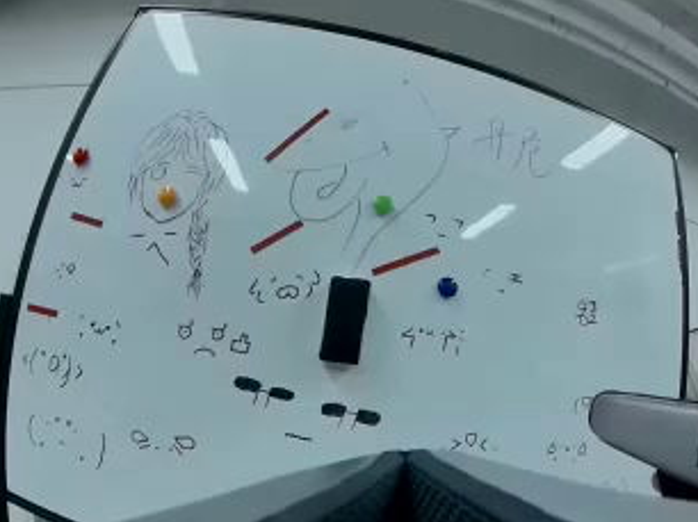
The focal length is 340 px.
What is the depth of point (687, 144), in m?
1.568
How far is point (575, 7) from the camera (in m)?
1.243
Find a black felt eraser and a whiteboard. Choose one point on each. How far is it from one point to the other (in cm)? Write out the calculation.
Black felt eraser: at (345, 308), depth: about 43.6 cm
Whiteboard: at (169, 379), depth: about 40.3 cm
Gap across the image: about 25.6 cm
Depth gap = 43.6 - 40.3 = 3.3 cm
Distance = sqrt(gap across the image^2 + depth gap^2) = sqrt(25.6^2 + 3.3^2) = 25.8 cm
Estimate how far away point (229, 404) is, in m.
0.415
